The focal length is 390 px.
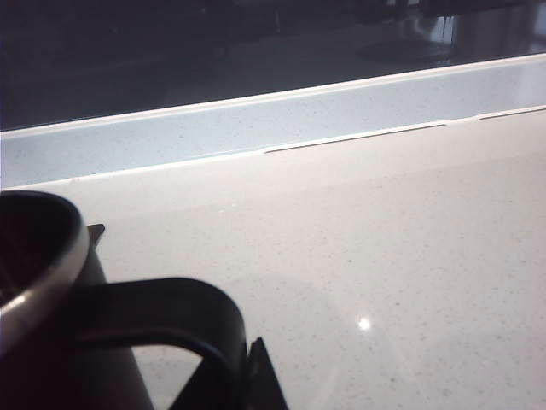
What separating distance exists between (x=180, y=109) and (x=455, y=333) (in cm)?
30.6

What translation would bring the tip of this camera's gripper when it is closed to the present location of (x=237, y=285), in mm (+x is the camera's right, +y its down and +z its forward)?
(-15, 12, 135)

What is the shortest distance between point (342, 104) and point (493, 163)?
0.147m

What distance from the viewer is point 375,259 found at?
238 millimetres

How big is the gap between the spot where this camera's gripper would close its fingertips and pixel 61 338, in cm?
4.1

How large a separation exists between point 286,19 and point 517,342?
32.1 cm

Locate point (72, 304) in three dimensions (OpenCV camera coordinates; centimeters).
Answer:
(-3.9, 1.9, 7.5)

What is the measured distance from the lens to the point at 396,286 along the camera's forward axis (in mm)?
216

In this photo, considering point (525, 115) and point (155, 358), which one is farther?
point (525, 115)

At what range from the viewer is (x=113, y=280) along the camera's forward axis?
24.7 cm

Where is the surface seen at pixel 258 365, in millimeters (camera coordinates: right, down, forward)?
(-4, 35, 85)

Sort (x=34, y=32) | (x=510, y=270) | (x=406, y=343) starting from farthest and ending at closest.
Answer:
(x=34, y=32) > (x=510, y=270) > (x=406, y=343)

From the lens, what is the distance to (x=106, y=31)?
0.353m

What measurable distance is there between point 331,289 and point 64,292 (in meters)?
0.164

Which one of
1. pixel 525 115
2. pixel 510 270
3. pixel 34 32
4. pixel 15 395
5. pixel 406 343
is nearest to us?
pixel 15 395

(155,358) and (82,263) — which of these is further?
(155,358)

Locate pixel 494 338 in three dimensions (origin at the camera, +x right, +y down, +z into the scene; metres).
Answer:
(0.100, 0.062, 0.180)

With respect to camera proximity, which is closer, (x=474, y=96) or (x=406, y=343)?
(x=406, y=343)

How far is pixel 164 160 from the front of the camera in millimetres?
395

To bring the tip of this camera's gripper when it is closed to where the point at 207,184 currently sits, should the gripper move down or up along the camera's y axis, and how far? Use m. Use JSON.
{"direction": "up", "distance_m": 0.054}

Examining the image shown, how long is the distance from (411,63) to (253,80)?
6.47 inches

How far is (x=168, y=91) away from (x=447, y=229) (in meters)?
0.285

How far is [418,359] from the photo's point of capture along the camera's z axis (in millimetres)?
175

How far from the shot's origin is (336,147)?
39.7 cm

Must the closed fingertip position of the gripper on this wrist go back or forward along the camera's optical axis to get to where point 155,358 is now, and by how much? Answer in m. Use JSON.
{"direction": "forward", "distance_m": 0.097}

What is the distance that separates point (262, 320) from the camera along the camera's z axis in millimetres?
204

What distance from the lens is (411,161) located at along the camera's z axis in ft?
1.151
